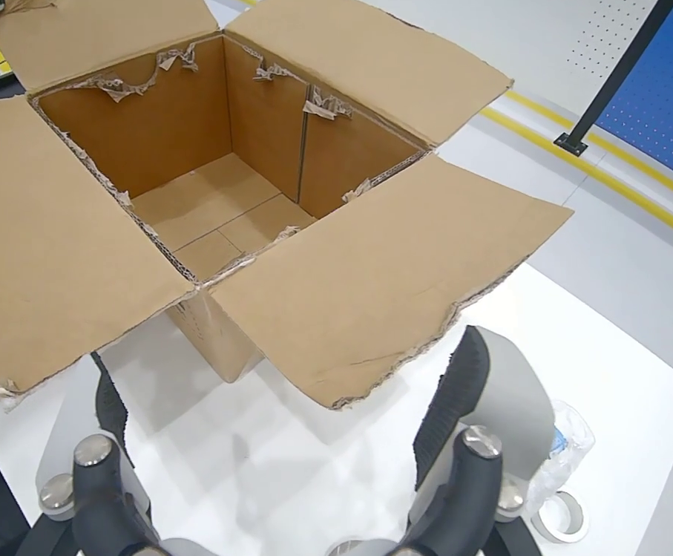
depth to the white tape roll at (559, 517): 307 millimetres
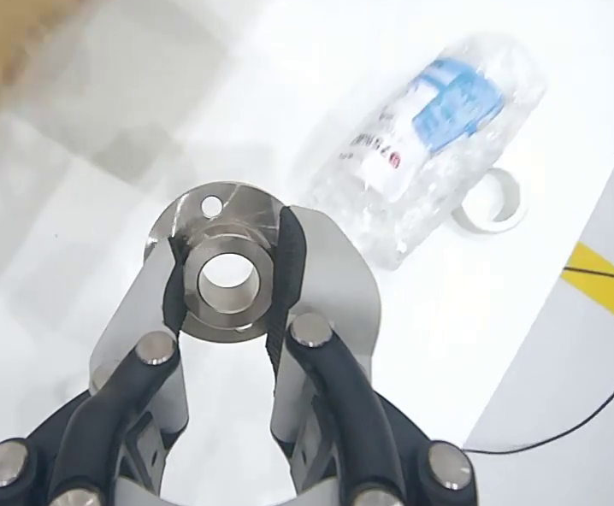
depth to point (185, 442): 271 millimetres
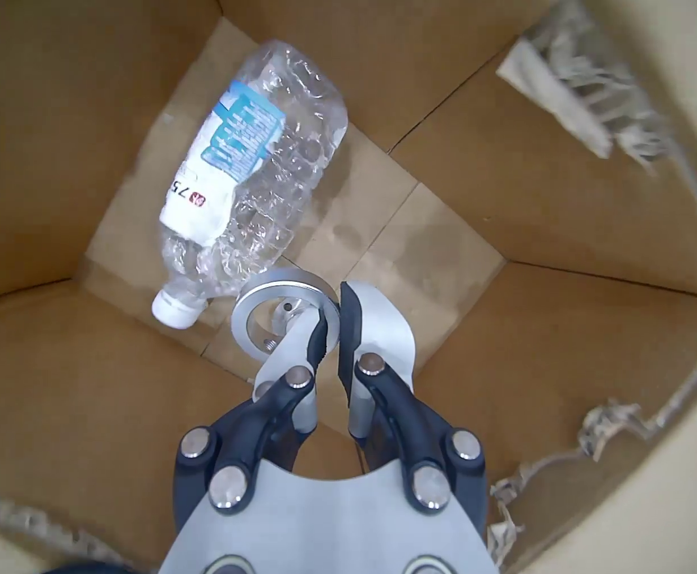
depth to the bottle at (243, 176): 153 millimetres
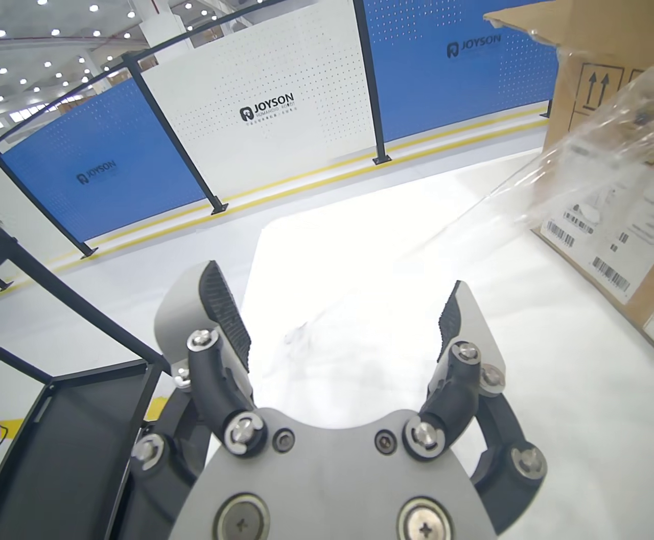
depth to point (157, 272): 1577 millimetres
